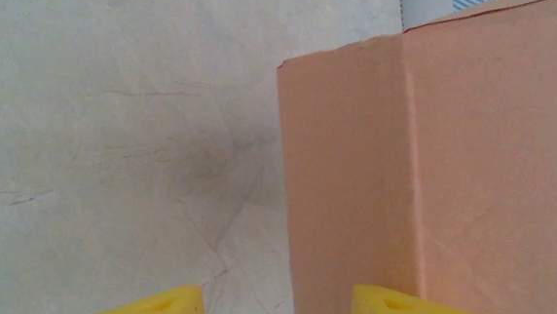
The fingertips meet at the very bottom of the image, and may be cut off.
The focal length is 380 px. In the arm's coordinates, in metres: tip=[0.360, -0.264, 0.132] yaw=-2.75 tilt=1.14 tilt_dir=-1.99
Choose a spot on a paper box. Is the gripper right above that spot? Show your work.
Paper box: at (438, 138)
Going straight down, the gripper lands at: (41, 283)
Offset right in the picture: about 0.026 m
Offset up in the picture: about 0.041 m
Picture right, in the arm's axes = (cos(yaw), sin(yaw)) = (cos(-2.75), sin(-2.75)) = (-0.924, -0.382)
Picture up, in the arm's axes = (-sin(yaw), cos(yaw)) = (0.382, -0.924)
Move = offset right * picture right + offset up * picture up = 0.026 * (-0.924, -0.382) + 0.041 * (0.382, -0.924) = (-0.008, -0.048) m
Goal = tip + move = (0.360, -0.264) + (-0.008, -0.048) = (0.352, -0.312) m
Length of the move = sqrt((-0.008)^2 + (-0.048)^2) = 0.049 m
Lined up (within 0.02 m)? 0.049 >= 0.02, so no
